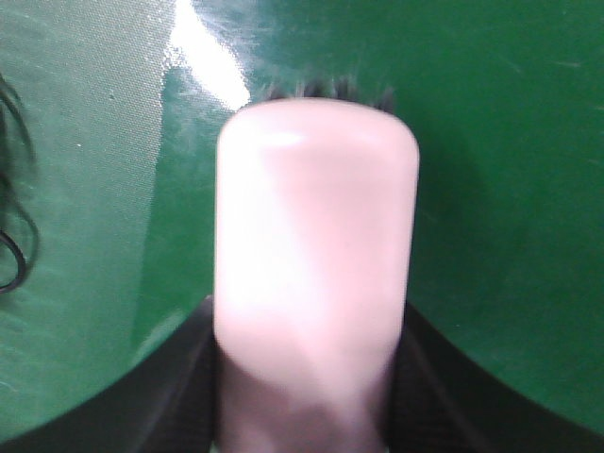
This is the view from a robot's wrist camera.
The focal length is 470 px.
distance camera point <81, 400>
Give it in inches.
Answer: Around 10.4 inches.
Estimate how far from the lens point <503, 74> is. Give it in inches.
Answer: Estimated at 7.9 inches.
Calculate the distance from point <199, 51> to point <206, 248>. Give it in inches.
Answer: My estimate is 3.7 inches.
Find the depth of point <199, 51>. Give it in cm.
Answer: 21.0 centimetres.
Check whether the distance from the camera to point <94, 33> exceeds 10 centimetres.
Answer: Yes
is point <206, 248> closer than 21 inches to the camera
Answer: Yes
